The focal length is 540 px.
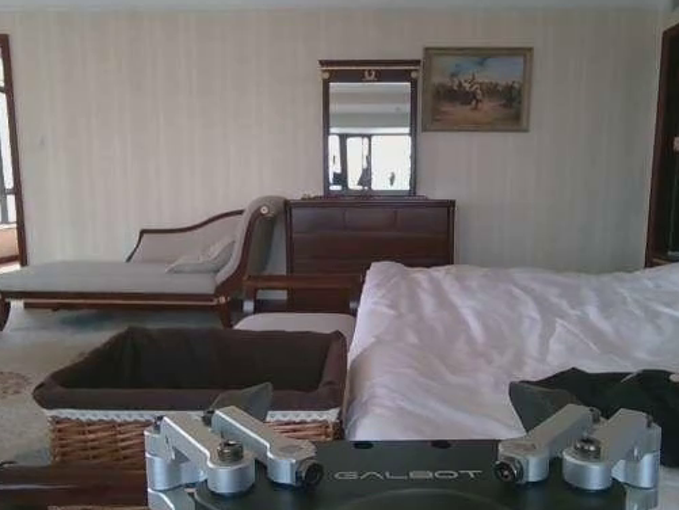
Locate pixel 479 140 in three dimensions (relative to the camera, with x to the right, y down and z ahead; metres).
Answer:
(1.006, -0.824, 3.828)

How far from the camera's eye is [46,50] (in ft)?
12.62

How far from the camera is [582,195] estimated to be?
3840 millimetres

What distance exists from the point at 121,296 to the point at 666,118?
3817mm

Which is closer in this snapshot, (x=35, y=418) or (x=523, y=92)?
(x=35, y=418)

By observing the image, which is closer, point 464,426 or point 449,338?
point 464,426

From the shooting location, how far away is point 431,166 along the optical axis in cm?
385.9

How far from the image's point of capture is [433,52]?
3769 mm

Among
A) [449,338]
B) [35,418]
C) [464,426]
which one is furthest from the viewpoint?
[35,418]

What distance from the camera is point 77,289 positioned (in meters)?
3.33

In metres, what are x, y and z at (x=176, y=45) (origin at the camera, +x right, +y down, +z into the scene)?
(-1.134, -1.465, 3.819)

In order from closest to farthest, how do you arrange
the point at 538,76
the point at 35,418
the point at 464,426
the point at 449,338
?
the point at 464,426 < the point at 449,338 < the point at 35,418 < the point at 538,76

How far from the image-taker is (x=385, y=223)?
11.406 feet

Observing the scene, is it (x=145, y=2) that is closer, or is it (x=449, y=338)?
(x=449, y=338)

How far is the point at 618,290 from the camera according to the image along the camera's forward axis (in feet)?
5.36

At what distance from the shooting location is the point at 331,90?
12.479 feet

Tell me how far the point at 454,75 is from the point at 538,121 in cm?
68.9

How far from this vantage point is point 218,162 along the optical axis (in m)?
3.90

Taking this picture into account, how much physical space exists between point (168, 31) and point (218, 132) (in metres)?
0.76

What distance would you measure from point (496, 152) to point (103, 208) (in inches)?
113.12

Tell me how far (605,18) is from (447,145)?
4.614ft

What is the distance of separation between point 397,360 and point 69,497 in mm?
481

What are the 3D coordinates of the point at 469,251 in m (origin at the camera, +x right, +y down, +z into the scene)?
(0.963, -0.024, 3.916)
